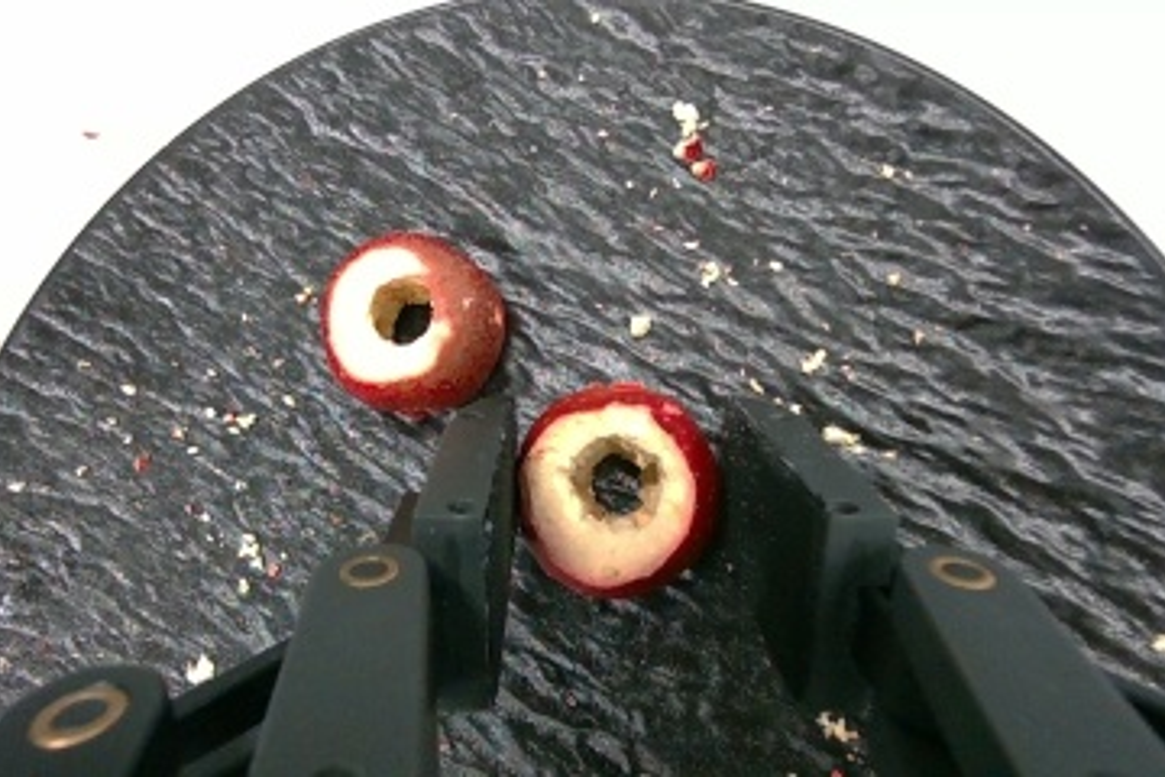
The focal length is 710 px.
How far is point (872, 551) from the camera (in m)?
0.067
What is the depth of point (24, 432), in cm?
12.7
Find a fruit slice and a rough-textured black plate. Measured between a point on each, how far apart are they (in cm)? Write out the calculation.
Fruit slice: at (619, 477), depth ~ 9.3 cm
Rough-textured black plate: at (920, 250), depth ~ 10.6 cm
Offset in the image plane ~ 5.7 cm
Depth offset = 10.6 - 9.3 = 1.3 cm
Distance = sqrt(offset in the image plane**2 + depth offset**2) = sqrt(5.7**2 + 1.3**2) = 5.8 cm
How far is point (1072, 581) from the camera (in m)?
0.096
